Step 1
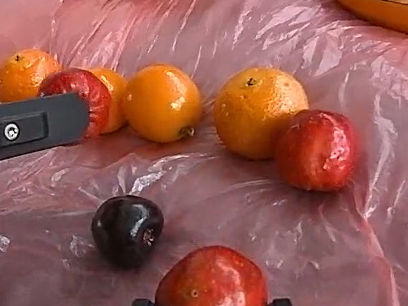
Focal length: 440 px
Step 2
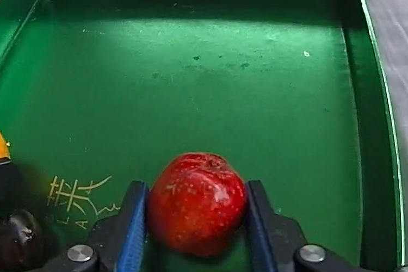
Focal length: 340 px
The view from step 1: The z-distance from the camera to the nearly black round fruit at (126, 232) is 164mm.
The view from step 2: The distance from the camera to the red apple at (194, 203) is 100mm.
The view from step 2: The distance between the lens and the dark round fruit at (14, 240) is 110mm.
